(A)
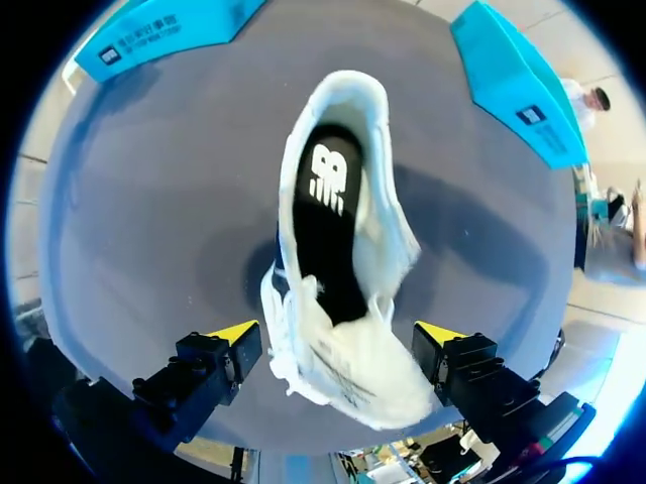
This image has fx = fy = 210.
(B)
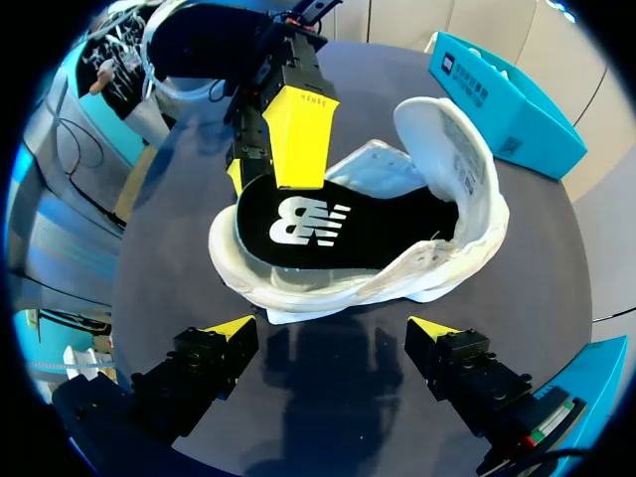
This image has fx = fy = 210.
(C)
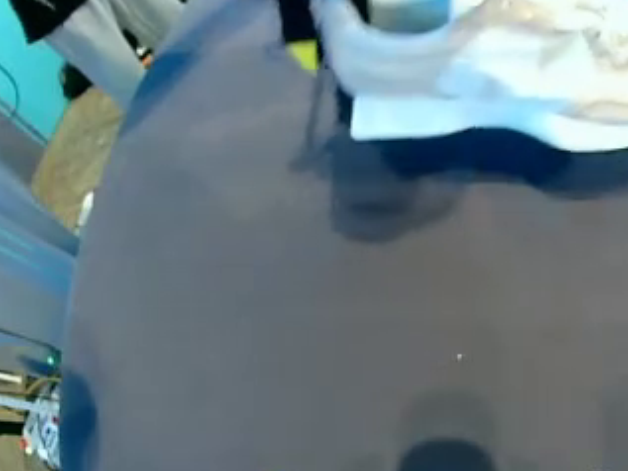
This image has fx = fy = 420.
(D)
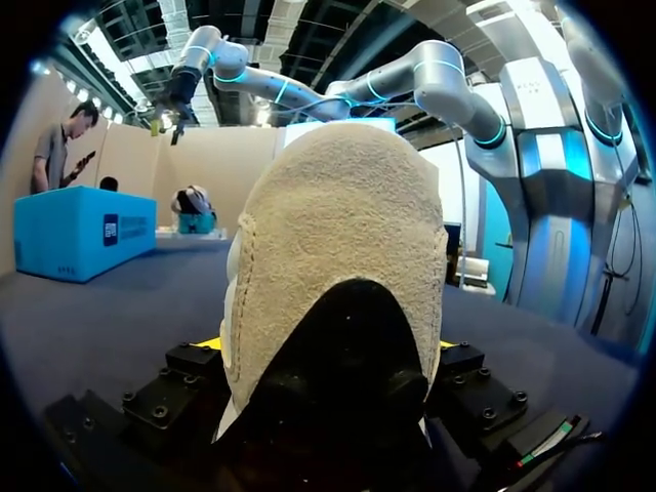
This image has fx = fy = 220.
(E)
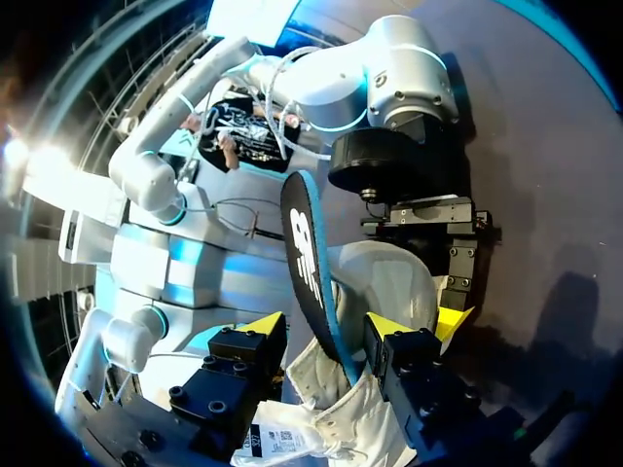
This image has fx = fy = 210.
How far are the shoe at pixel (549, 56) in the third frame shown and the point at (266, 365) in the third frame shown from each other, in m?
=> 0.289
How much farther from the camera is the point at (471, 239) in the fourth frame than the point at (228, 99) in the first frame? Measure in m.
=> 1.989
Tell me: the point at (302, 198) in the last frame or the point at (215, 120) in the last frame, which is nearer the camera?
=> point at (302, 198) in the last frame
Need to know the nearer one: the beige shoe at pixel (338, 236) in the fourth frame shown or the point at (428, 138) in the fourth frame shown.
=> beige shoe at pixel (338, 236) in the fourth frame shown
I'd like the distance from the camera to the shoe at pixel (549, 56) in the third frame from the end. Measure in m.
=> 0.217
